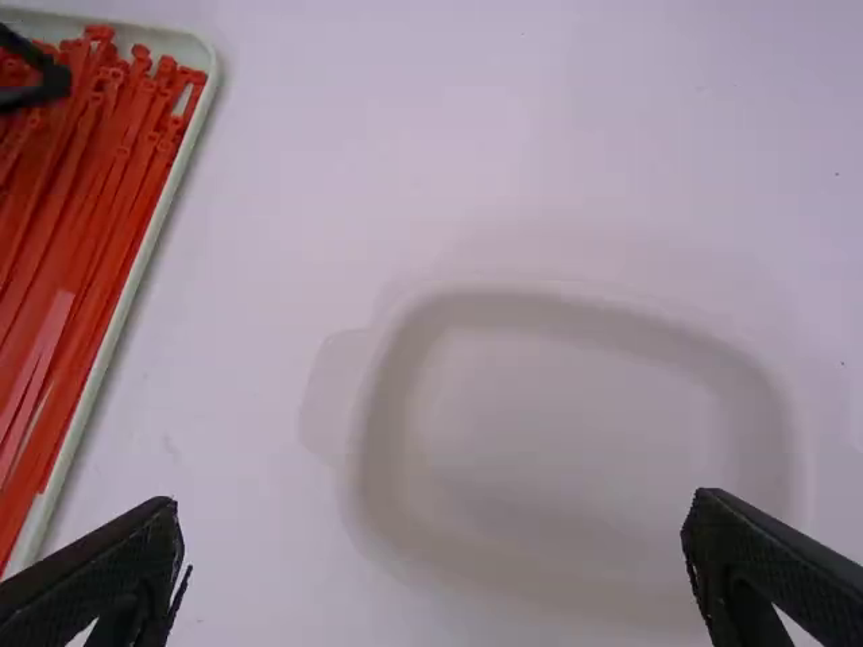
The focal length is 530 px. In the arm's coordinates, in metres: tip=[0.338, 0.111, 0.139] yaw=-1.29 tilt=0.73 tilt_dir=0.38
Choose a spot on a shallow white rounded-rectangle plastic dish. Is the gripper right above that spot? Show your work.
Shallow white rounded-rectangle plastic dish: at (49, 27)
Going straight down, the gripper lands at: (472, 495)
Offset right in the image ≈ -0.280 m
Offset up in the image ≈ 0.310 m
Image right, in the arm's axes = (cos(yaw), sin(yaw)) = (cos(-1.29), sin(-1.29)) = (0.277, -0.961)
Image up, in the arm's axes = (-sin(yaw), cos(yaw)) = (0.961, 0.277)
Move = offset right × image right + offset up × image up = -0.280 × (0.277, -0.961) + 0.310 × (0.961, 0.277) = (0.220, 0.355) m
Goal = tip + move = (0.338, 0.111) + (0.220, 0.355) = (0.558, 0.466) m
Length of the move = √(0.220² + 0.355²) = 0.418 m
Lined up (within 0.02 m)? 0.418 ≥ 0.02, so no
